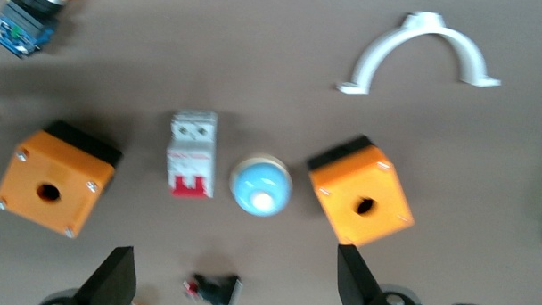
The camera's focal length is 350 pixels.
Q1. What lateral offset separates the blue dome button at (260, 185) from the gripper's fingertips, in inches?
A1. right 0.6

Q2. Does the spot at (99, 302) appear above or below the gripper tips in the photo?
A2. below

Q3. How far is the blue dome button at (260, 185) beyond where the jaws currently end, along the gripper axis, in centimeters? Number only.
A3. 18.0

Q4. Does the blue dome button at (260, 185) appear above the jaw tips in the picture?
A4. yes

